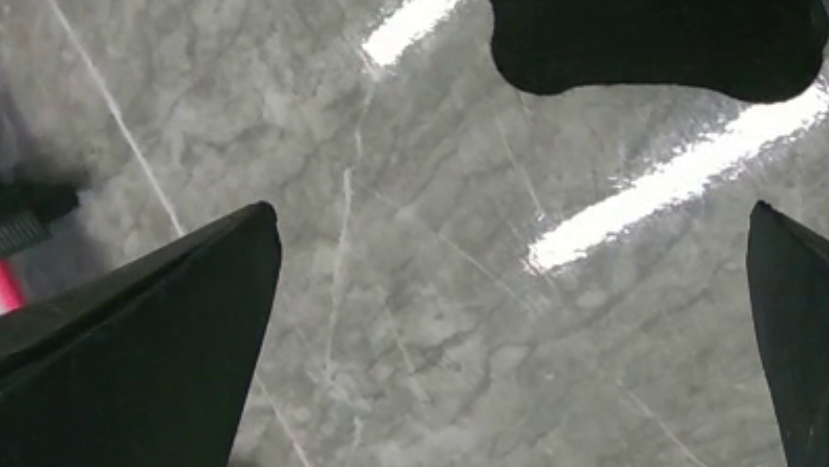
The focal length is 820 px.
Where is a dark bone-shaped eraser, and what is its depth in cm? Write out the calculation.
Position in the image: (657, 5)
Edges: (492, 4), (823, 4)
Apparent size = 823 − 492 = 331 px
Physical size ≈ 6.9 cm
Depth = focal length × physical size ÷ apparent size = 820 × 6.9 ÷ 331 = 17.1 cm
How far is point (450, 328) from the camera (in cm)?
25.9
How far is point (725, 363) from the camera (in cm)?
22.5
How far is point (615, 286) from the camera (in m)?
0.228
